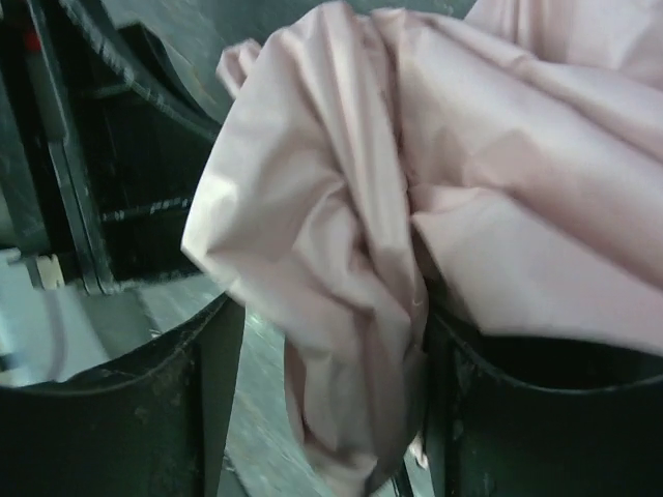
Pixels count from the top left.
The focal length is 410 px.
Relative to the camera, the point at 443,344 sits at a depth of 10.0 cm.
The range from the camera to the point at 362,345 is 10.0 cm.
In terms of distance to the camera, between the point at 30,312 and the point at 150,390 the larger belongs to the point at 30,312.
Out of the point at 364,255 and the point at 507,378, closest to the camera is the point at 507,378.
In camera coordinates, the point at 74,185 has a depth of 12.4 cm.
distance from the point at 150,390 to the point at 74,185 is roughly 8.3 cm
